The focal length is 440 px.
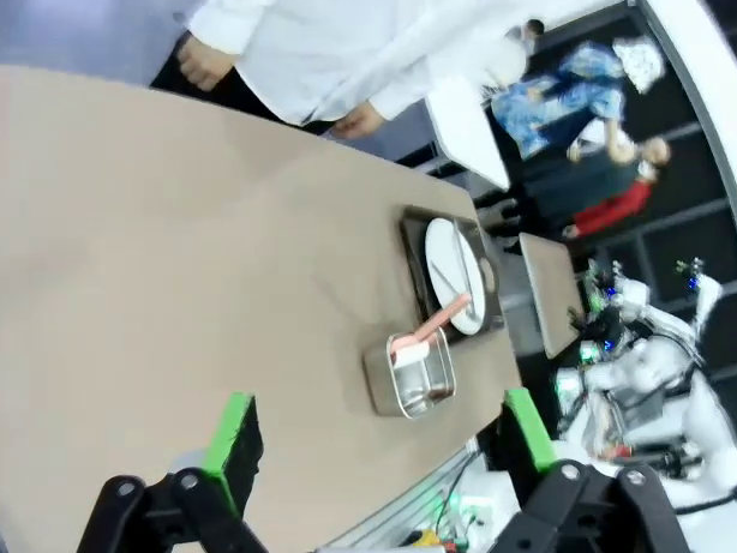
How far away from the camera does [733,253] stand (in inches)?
135.48

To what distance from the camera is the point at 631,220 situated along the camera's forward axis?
163.71 inches

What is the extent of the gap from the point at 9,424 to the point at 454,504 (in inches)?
38.85

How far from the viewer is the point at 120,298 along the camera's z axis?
37.5cm

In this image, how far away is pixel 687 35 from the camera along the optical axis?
10.197ft

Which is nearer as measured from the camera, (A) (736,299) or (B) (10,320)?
(B) (10,320)

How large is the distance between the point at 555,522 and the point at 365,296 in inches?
24.20

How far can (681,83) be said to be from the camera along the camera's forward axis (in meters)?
3.460

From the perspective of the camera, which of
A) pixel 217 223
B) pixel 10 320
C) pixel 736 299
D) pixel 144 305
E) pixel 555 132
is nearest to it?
pixel 10 320

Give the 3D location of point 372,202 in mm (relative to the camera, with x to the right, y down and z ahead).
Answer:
(8, -136, 789)

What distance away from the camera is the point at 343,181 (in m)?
0.732

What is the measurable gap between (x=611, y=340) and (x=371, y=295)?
762mm

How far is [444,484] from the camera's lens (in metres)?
0.980

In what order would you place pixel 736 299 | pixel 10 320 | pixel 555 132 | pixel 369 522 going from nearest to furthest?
pixel 10 320, pixel 369 522, pixel 555 132, pixel 736 299

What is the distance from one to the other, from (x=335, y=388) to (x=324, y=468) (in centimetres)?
11.2

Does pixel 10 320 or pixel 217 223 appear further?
pixel 217 223

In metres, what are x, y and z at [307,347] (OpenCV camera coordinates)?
(-0.079, 0.092, 0.561)

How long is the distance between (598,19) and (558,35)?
1.654 feet

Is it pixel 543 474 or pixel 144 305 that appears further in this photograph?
pixel 144 305

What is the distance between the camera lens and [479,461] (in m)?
1.089

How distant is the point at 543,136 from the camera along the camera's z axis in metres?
1.907

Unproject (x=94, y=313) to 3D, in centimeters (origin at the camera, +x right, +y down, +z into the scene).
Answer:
(-25.4, 3.4, 34.8)

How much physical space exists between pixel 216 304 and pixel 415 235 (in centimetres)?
50.7
